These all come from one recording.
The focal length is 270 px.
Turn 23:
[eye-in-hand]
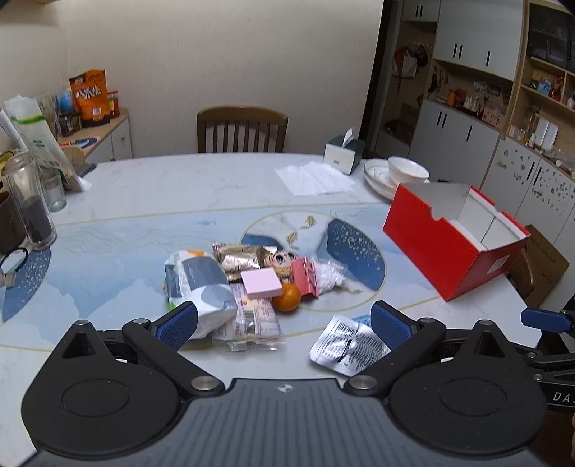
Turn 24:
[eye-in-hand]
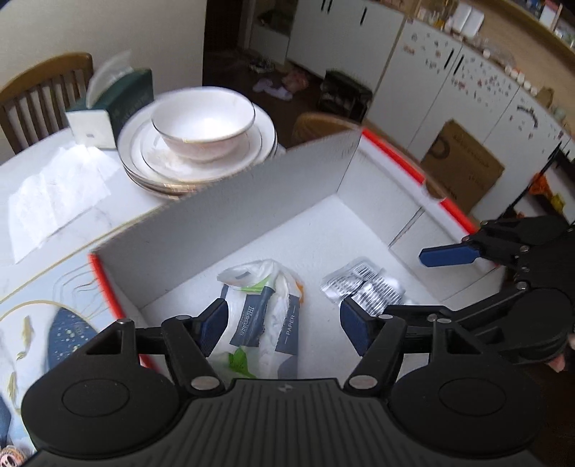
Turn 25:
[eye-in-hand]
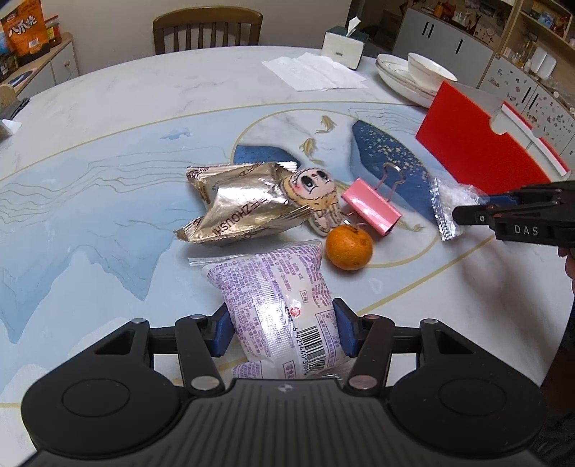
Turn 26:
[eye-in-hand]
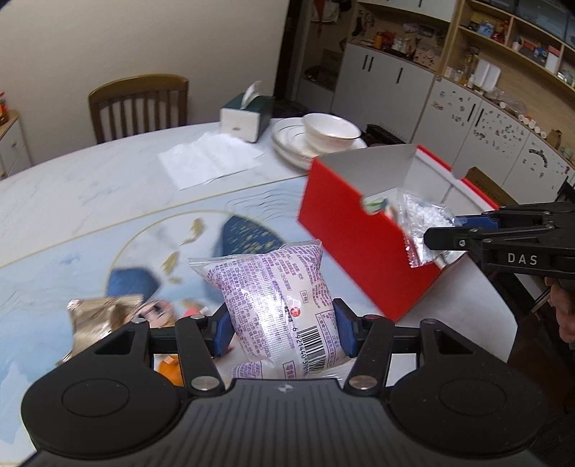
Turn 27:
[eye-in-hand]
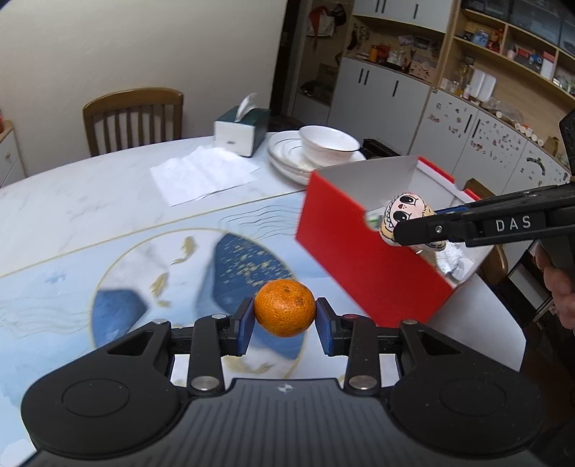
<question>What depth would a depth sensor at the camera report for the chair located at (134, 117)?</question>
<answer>Around 0.965 m.</answer>
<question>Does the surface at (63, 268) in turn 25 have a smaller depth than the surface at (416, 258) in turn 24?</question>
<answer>Yes.</answer>
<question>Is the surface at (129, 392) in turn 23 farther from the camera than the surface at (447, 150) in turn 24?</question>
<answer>No.</answer>
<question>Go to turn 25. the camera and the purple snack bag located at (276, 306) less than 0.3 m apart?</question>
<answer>Yes.</answer>
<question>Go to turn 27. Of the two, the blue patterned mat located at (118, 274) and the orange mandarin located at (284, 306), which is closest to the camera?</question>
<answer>The orange mandarin.</answer>
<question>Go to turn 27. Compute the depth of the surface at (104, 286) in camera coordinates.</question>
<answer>Around 0.266 m.</answer>
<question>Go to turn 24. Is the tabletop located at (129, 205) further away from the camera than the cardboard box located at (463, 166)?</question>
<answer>No.</answer>
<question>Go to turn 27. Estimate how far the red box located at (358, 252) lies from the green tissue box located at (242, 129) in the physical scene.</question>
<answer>Around 0.363 m.</answer>
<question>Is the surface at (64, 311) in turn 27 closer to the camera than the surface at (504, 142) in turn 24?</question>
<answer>Yes.</answer>
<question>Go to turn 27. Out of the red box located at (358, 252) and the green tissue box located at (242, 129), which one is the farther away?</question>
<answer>The green tissue box.</answer>
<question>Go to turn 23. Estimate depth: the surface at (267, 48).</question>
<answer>Around 1.073 m.</answer>
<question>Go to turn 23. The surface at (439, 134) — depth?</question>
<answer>Around 2.142 m.</answer>
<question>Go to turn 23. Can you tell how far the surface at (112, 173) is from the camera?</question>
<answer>Around 0.601 m.</answer>
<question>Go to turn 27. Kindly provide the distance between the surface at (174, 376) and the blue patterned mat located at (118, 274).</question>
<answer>Around 0.151 m.</answer>
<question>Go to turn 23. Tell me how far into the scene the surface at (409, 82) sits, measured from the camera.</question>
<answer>Around 2.442 m.</answer>
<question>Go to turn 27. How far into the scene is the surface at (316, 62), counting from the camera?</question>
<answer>Around 2.473 m.</answer>
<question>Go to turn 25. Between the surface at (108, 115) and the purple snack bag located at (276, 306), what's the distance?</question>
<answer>Around 0.366 m.</answer>
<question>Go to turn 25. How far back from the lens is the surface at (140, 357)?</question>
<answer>Around 0.070 m.</answer>
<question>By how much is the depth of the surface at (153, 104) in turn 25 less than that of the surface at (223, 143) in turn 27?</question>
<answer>0.222 m.</answer>
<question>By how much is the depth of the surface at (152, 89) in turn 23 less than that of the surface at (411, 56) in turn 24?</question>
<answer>0.244 m.</answer>
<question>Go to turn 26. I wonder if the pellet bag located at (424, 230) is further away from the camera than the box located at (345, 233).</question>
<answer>No.</answer>
